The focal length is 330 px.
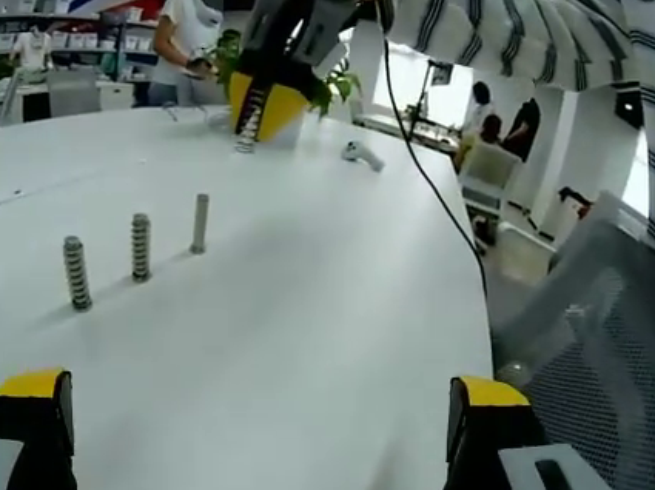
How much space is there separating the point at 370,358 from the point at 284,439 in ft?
0.329

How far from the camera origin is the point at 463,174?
226.7 cm

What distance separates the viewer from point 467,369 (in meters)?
0.253

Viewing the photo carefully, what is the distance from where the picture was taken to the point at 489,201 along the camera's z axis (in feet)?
7.792

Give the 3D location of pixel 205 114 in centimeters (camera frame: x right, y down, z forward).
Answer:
(-45.7, -50.5, 112.6)

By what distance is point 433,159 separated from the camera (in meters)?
1.426

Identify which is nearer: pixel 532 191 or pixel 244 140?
pixel 244 140

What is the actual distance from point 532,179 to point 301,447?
5.617m

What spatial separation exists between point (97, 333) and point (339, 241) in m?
0.298

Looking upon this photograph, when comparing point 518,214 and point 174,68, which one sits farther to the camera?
point 518,214

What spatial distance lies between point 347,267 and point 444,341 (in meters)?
0.133

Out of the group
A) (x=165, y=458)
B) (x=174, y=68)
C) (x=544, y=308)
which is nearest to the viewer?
(x=165, y=458)

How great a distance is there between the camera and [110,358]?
167 mm

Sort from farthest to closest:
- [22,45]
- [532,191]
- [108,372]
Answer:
[532,191] → [22,45] → [108,372]

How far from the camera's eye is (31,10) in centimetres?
246.5

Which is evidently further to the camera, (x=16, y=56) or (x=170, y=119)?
(x=16, y=56)

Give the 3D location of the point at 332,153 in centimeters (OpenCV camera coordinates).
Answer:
(1.8, -26.8, 93.6)

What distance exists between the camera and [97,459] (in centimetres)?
10.8

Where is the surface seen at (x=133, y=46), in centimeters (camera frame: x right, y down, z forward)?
(-308.7, -332.8, 398.0)

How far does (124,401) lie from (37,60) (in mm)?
4926

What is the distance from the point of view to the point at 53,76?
143.0cm

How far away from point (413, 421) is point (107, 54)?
487.6 cm

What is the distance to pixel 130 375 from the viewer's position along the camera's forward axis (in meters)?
0.163
